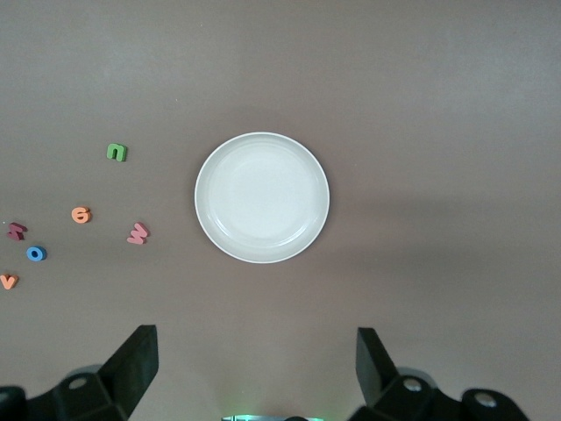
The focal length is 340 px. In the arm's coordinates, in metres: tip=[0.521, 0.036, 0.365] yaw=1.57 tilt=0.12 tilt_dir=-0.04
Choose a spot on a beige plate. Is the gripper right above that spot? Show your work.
Beige plate: pixel (262, 196)
Where the gripper would land: (274, 194)
Offset right in the image ≈ -0.018 m
Offset up in the image ≈ -0.004 m
Image right, in the arm's axes = (cos(yaw), sin(yaw)) = (cos(1.57), sin(1.57)) = (0.001, 1.000)
Image up, in the arm's axes = (-sin(yaw), cos(yaw)) = (-1.000, 0.001)
Move = offset right × image right + offset up × image up = -0.018 × (0.001, 1.000) + (-0.004) × (-1.000, 0.001) = (0.004, -0.018) m
Goal = tip + move = (0.521, 0.036) + (0.004, -0.018) = (0.525, 0.018) m
Length of the move = √(0.004² + (-0.018)²) = 0.018 m
Lined up (within 0.02 m)? 0.018 < 0.02, so yes
